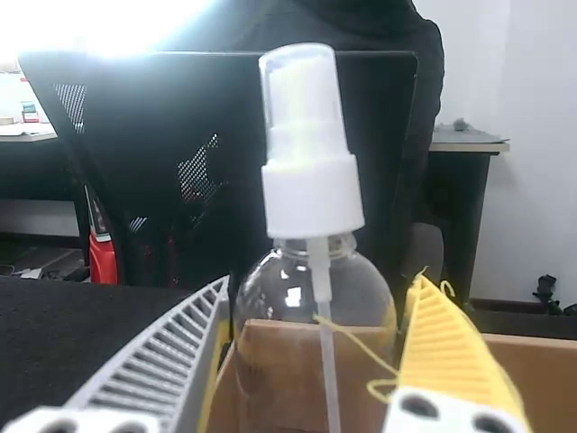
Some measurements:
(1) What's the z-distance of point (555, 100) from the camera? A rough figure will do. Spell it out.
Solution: Four feet.
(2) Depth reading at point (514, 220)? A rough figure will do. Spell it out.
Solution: Four feet.
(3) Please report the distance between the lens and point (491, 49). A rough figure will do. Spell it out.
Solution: Four feet.
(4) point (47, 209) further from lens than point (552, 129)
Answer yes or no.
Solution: Yes.
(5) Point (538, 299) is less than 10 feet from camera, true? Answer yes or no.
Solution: Yes.
